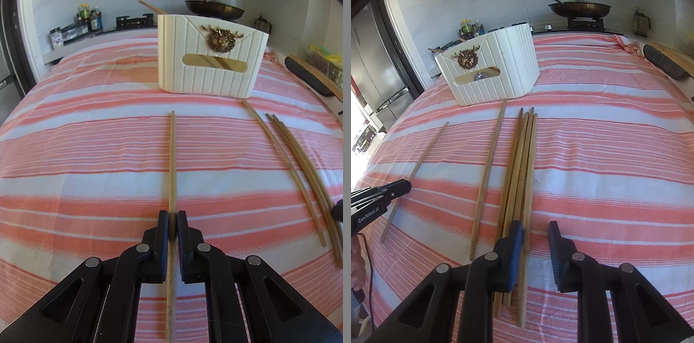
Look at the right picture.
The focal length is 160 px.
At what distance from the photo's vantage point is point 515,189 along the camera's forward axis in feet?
0.485

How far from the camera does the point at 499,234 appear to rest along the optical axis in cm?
12.6

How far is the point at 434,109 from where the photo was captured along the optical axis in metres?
0.339

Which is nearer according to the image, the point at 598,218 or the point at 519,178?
the point at 598,218

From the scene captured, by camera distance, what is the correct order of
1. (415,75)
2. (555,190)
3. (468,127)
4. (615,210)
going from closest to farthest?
(615,210) < (555,190) < (468,127) < (415,75)

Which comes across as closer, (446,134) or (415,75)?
(446,134)

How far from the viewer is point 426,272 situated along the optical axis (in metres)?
0.117

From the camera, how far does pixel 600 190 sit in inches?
5.01

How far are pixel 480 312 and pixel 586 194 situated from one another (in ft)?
0.386

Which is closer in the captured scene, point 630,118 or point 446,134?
point 630,118

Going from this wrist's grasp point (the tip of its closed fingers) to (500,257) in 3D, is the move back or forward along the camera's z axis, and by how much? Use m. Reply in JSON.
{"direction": "back", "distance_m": 0.053}

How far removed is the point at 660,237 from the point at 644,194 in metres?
0.042

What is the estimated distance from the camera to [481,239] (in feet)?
0.421

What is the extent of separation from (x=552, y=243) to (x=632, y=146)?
133 mm

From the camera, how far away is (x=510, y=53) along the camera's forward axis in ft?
0.630

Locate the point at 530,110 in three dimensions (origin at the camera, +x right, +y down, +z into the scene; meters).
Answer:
(0.010, -0.087, 0.217)

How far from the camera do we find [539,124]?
0.644ft

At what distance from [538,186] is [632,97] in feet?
0.679

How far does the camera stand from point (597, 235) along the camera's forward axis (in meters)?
0.107

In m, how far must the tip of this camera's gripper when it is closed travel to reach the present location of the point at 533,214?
0.011

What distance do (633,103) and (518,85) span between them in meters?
0.180

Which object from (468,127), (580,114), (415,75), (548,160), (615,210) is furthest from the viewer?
(415,75)

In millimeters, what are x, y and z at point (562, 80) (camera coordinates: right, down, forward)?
(69, -168, 258)

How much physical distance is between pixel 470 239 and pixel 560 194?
0.090 meters

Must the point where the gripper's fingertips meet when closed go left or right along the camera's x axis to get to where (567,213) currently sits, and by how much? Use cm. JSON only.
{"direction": "right", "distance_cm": 2.6}

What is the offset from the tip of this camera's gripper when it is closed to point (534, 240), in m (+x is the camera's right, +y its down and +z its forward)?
(-0.001, 0.009, -0.008)

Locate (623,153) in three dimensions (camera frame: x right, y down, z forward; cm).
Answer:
(10.3, -2.1, 14.2)
